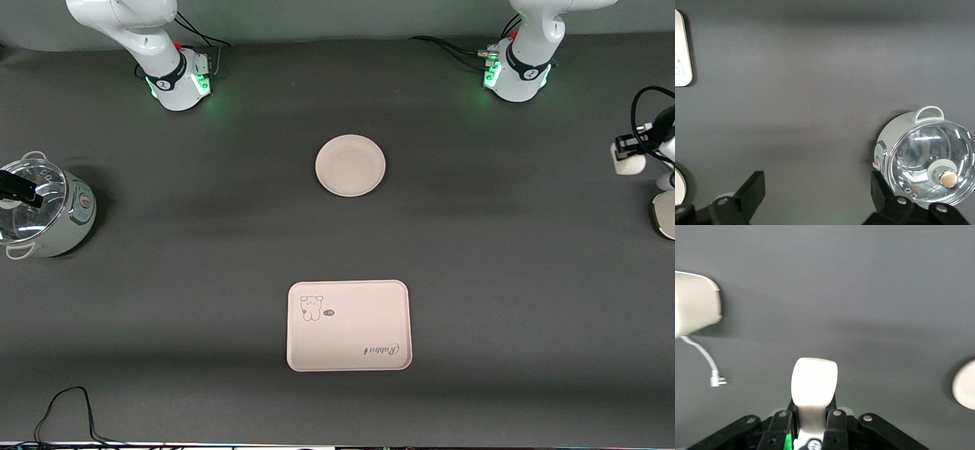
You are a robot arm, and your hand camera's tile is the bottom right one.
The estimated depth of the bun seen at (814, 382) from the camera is five inches.
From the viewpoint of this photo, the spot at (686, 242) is eighteen inches away.
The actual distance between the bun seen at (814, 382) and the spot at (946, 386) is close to twenty-four inches.
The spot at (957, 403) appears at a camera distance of twenty-four inches.
